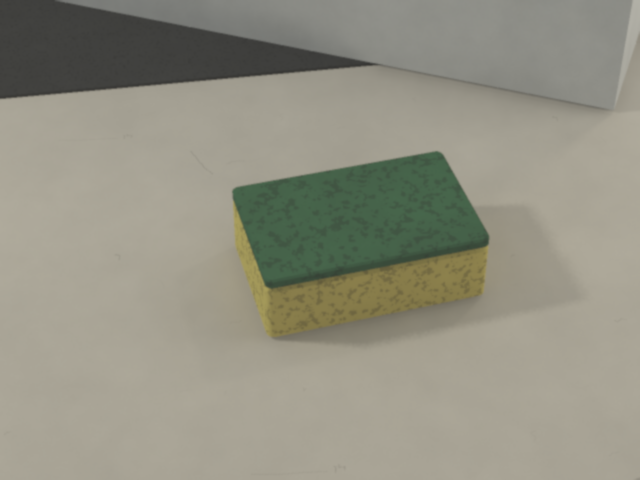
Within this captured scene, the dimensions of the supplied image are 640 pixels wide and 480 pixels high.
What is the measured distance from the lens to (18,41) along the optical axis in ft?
2.864

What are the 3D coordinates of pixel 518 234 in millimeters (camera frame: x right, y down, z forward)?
(106, -3, 738)

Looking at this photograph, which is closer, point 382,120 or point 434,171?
point 434,171

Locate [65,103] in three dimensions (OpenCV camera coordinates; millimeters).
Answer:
(-152, -82, 827)

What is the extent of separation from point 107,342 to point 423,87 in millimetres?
272

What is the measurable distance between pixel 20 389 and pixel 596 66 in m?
0.377

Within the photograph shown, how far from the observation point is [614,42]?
78.8cm

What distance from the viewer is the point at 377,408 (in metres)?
0.646

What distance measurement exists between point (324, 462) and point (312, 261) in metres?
0.099

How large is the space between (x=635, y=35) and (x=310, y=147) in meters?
0.220

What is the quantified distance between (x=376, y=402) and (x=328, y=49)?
288mm

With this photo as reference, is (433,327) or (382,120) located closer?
(433,327)

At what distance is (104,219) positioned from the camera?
2.453ft

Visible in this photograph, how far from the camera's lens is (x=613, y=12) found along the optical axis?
77.6 centimetres

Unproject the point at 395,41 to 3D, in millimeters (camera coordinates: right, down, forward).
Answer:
(46, -120, 839)

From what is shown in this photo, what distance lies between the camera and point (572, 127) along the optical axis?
31.82 inches

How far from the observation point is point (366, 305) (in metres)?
0.682

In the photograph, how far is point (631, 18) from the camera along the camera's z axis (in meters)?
0.788

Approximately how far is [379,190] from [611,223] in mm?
134

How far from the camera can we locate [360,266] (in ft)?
2.175

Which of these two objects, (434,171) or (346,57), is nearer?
(434,171)
